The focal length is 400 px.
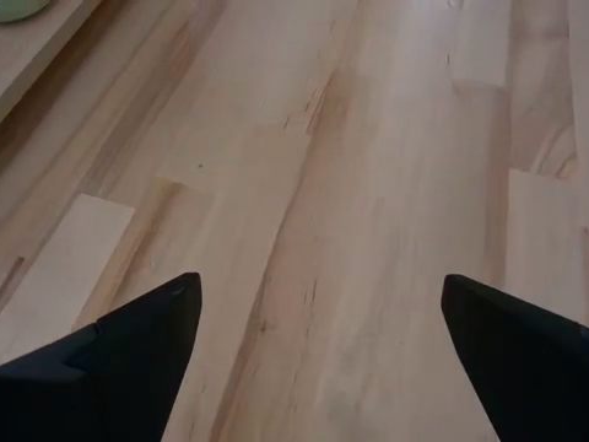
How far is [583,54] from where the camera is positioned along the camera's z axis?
1.104 feet

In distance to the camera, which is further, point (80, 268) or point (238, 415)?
point (80, 268)

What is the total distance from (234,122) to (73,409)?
259 millimetres

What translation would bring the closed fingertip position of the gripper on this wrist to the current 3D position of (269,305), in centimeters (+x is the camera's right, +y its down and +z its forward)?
(-2.3, 2.8, 11.9)

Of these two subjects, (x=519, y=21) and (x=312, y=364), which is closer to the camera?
(x=312, y=364)

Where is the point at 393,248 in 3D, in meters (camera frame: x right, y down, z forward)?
(0.061, 0.017, 0.247)

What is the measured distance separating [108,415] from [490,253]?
23.9cm

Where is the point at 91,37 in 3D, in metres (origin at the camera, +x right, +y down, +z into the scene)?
(-0.171, -0.154, 0.331)

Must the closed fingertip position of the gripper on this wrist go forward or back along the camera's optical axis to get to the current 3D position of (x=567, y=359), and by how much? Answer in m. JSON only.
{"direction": "back", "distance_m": 0.044}

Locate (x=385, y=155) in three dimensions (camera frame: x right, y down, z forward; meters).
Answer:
(0.064, -0.046, 0.281)

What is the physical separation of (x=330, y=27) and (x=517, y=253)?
238mm

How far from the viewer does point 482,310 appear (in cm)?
8.8

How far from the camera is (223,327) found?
0.221 metres

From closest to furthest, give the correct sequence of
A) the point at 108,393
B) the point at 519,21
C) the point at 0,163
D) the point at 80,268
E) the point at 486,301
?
the point at 108,393
the point at 486,301
the point at 80,268
the point at 0,163
the point at 519,21

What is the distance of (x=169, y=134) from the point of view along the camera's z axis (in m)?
0.285

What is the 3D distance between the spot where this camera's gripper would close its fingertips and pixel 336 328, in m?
0.121

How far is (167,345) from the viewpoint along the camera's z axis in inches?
3.29

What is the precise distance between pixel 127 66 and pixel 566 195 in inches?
13.34

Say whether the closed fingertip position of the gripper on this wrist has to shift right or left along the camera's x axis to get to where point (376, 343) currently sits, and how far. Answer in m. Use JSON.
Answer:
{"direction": "right", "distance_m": 0.036}

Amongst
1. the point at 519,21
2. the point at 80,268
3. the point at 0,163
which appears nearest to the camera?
the point at 80,268

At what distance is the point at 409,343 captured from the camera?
220 millimetres

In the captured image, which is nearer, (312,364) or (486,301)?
(486,301)

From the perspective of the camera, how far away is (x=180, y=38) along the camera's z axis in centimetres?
33.4

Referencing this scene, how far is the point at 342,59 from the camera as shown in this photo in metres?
0.327

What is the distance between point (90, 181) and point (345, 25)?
0.246 m

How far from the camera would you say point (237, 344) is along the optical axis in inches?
8.56

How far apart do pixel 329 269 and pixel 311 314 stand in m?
0.030
